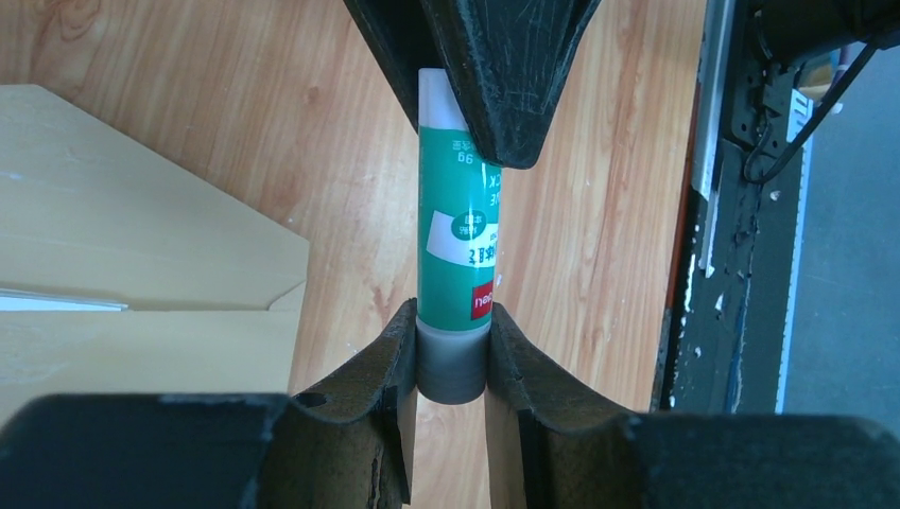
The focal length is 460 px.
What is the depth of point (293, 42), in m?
0.225
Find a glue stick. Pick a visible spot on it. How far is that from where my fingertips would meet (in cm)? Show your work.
Where the fingertips would meet: at (453, 312), depth ≈ 14.9 cm
Glue stick: at (457, 179), depth ≈ 9.7 cm
Forward = object depth - fingertip depth = 9.7 - 14.9 = -5.2 cm
Right of the fingertips ≈ 0.1 cm
Down from the fingertips ≈ -3.4 cm
Straight-line distance = √(forward² + right² + down²) = √((-5.2)² + 0.1² + (-3.4)²) = 6.2 cm
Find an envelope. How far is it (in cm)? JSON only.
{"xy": [173, 269], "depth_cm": 20.0}
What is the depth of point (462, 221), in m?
0.100
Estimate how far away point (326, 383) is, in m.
0.084
